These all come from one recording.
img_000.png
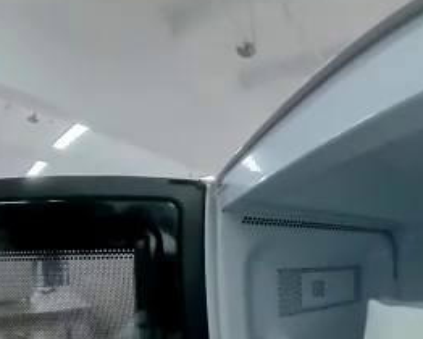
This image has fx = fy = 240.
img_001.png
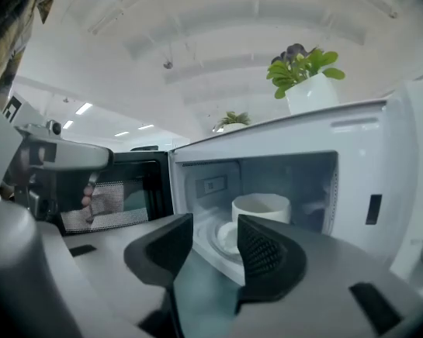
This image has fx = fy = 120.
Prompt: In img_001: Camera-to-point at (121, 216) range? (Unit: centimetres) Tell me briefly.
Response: The depth is 23.2 cm.

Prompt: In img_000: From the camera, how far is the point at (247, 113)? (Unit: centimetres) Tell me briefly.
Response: About 441.4 cm.

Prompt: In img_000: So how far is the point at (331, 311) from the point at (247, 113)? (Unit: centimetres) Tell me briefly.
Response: Just about 435.1 cm.

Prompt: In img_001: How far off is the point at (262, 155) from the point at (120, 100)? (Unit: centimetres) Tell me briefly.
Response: Best guess: 336.6 cm.

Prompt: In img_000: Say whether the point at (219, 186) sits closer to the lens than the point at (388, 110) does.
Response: nope

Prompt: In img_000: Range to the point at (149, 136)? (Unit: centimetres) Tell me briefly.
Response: I'd say 332.5 cm.

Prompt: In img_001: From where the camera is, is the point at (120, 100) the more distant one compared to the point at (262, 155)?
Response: yep

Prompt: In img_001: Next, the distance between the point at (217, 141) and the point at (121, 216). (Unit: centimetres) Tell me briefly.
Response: roughly 27.7 cm

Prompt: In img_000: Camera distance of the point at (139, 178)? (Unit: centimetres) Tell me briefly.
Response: About 23.7 cm.

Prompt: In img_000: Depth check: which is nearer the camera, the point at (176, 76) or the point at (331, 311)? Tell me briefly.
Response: The point at (331, 311) is nearer.

